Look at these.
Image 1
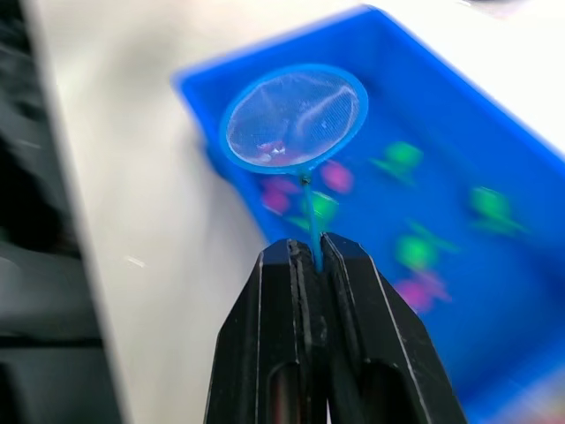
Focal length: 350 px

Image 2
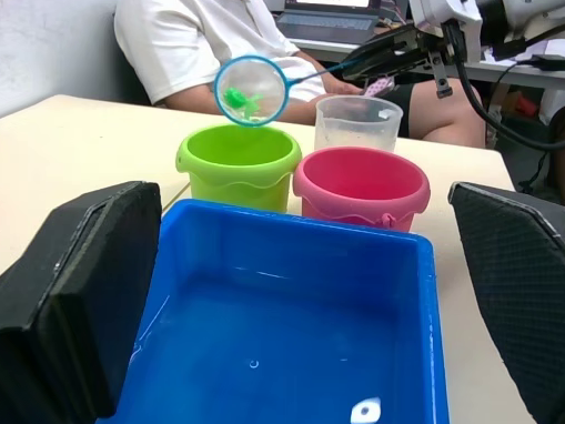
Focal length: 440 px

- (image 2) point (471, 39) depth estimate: 33.1 centimetres
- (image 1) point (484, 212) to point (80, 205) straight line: 34.6 centimetres
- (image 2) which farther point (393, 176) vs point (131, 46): point (131, 46)
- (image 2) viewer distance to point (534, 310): 7.0 centimetres
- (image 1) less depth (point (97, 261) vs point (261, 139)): point (261, 139)
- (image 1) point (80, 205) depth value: 31.5 centimetres
